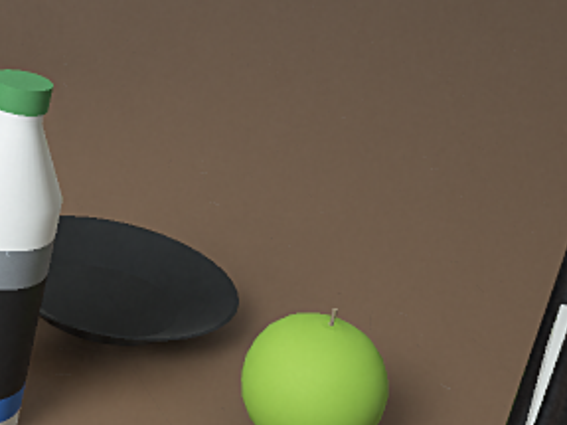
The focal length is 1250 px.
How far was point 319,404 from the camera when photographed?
2.235 ft

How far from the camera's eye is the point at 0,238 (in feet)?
1.95

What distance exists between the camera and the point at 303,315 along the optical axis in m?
0.72

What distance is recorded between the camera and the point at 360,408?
2.262ft

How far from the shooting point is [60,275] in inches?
33.03

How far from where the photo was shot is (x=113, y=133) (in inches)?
44.85

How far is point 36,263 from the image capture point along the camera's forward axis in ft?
2.02

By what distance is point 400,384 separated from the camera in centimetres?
83.2

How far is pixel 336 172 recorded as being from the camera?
1191 millimetres
